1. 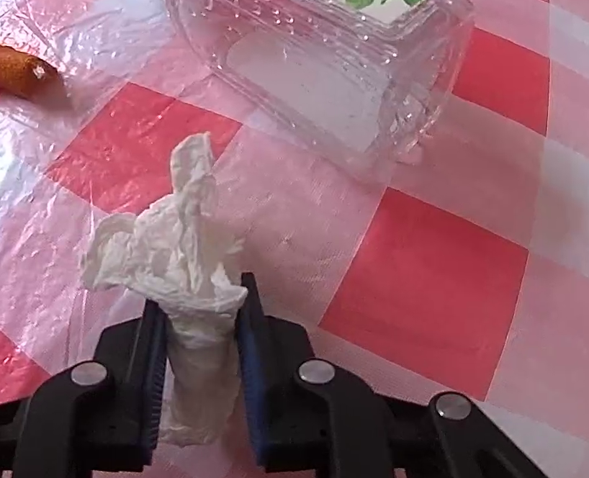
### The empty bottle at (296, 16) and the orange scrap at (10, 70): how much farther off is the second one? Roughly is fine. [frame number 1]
4cm

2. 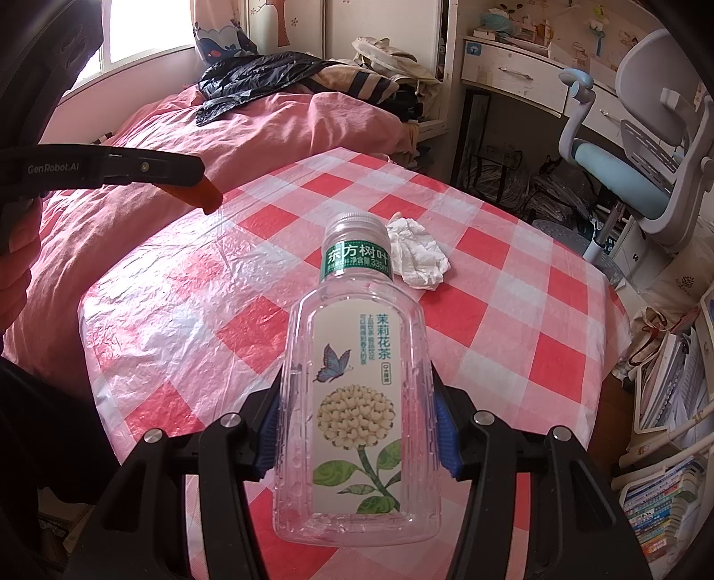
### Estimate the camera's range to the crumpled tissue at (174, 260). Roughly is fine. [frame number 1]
10cm

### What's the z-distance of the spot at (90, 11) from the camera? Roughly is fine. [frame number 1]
19cm

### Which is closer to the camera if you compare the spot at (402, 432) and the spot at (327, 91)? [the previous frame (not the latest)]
the spot at (402, 432)

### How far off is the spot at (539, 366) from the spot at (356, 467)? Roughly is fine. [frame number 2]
19cm

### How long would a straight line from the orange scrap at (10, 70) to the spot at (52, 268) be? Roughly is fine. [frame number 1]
9cm

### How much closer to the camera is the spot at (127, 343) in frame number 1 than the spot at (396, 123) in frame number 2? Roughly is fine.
48cm

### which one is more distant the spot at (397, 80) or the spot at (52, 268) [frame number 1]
the spot at (52, 268)

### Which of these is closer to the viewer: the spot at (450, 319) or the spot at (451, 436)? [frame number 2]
the spot at (451, 436)

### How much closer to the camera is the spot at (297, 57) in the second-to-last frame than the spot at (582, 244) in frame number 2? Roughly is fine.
62cm

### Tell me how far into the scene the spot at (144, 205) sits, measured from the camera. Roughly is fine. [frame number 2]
29cm

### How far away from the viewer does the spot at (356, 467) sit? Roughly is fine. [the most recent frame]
7cm

